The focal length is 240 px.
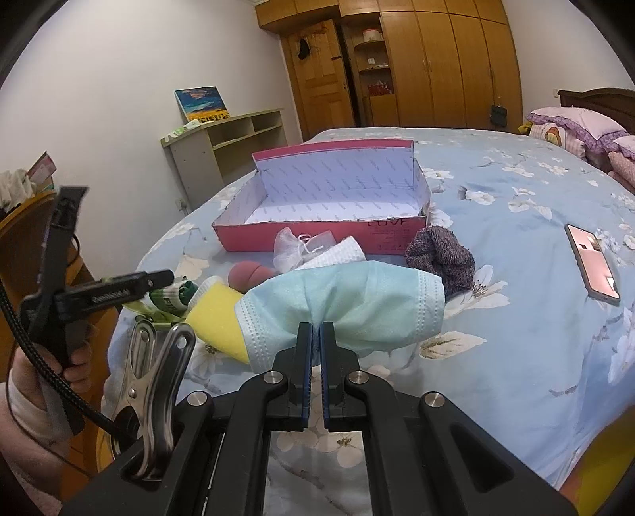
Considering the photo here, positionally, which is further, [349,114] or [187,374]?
[349,114]

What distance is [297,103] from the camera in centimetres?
299.1

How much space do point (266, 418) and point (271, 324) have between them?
0.07m

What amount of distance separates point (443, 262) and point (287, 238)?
0.542 feet

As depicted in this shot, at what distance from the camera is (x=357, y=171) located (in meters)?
0.38

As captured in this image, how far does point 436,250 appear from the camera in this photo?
0.664 feet

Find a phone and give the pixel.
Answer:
[591,262]

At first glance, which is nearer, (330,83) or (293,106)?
(330,83)

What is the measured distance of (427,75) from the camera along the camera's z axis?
1905 mm

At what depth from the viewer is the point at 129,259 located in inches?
45.64

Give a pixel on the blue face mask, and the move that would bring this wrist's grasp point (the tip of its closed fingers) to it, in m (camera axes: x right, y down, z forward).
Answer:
(357, 302), offset (0.020, -0.018, -0.002)

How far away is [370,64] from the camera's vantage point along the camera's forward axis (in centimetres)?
234.7

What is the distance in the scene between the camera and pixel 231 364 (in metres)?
0.19

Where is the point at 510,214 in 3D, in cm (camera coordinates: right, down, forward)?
(28.4, -7.7, 27.2)

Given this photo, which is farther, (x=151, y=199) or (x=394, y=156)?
(x=151, y=199)

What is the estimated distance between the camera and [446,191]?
13.35 inches

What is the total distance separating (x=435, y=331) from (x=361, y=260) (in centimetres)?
11.0

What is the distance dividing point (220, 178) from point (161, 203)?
44.8cm

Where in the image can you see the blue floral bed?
[516,246]

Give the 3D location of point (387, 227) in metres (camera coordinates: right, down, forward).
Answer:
(0.073, -0.041, 0.248)
